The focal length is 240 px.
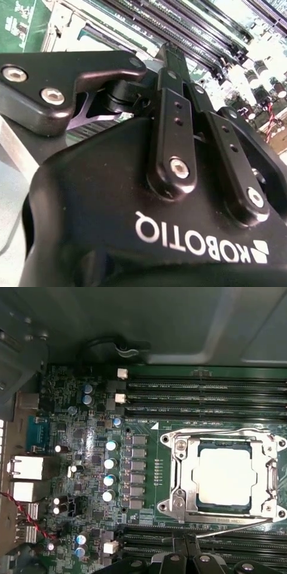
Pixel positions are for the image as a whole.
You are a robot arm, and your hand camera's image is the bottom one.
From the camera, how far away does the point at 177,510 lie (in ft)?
0.62

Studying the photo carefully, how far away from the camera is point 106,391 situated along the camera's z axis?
20.7 cm

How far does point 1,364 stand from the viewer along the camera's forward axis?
0.14 metres

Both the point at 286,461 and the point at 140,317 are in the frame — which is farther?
the point at 286,461

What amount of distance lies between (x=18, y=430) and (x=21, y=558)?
10.1cm

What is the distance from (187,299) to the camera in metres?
0.12

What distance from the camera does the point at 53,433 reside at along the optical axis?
20.9cm

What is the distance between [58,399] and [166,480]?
0.385 feet

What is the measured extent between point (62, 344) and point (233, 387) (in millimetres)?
138

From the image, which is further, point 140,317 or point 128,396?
point 128,396

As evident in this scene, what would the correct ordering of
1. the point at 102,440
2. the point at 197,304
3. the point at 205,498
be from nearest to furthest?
1. the point at 197,304
2. the point at 205,498
3. the point at 102,440

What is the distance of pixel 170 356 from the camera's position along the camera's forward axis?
0.638 feet

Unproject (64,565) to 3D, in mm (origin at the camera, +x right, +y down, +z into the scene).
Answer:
(-66, 113, 198)

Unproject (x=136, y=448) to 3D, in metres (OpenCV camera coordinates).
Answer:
(-0.006, 0.015, 0.196)

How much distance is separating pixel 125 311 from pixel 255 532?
7.25 inches

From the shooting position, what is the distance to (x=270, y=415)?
189 millimetres

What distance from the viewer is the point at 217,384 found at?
0.20 metres

